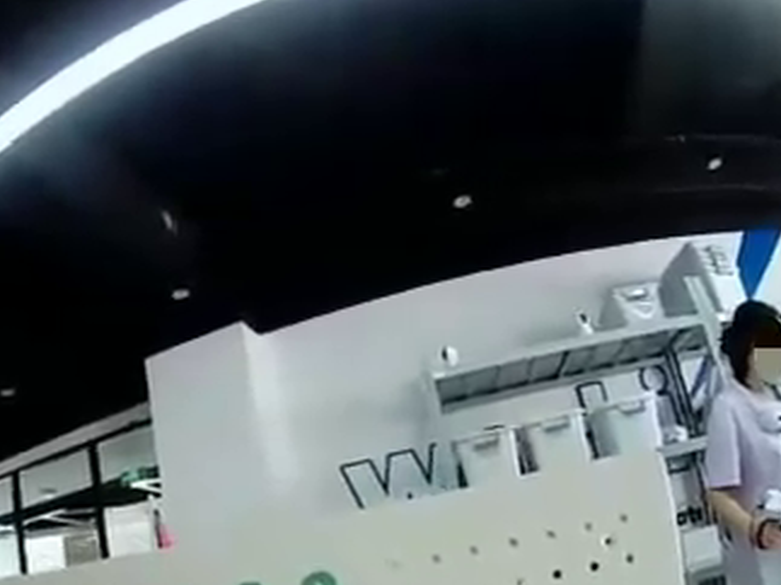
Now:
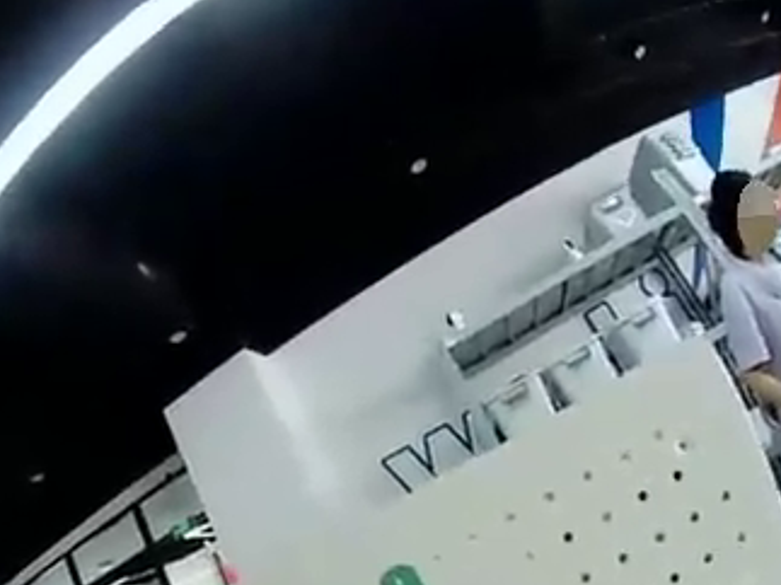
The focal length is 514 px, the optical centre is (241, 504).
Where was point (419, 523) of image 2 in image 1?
[355, 538]
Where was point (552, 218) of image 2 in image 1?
[574, 289]
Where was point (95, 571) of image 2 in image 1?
[37, 496]
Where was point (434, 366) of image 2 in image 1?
[417, 392]
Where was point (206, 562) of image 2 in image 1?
[145, 515]
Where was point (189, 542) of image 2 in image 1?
[134, 492]
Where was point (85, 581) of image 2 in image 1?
[25, 503]
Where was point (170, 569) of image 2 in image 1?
[109, 513]
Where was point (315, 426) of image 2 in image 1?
[286, 416]
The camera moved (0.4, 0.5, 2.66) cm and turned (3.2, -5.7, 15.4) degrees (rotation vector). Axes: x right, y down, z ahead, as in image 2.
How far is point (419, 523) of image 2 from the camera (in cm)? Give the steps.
In image 1: (355, 538)
Lens distortion: too large to triangulate
Depth ≈ 29.2 cm
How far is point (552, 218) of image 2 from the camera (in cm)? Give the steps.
In image 1: (574, 289)
Lens distortion: too large to triangulate
Depth ≈ 217.2 cm
